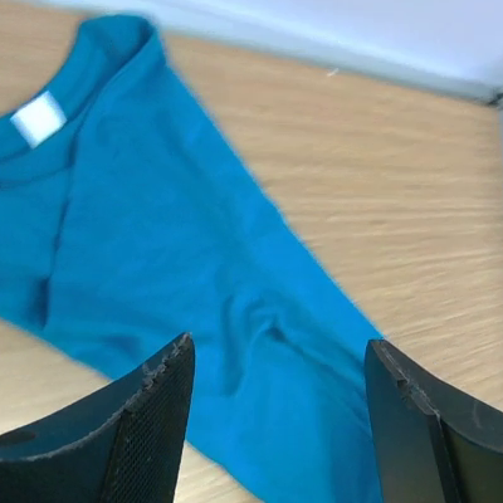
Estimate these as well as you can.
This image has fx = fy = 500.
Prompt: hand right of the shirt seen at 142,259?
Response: Yes

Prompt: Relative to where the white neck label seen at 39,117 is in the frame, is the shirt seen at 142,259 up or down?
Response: Down

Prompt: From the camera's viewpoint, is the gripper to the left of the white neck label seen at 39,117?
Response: No

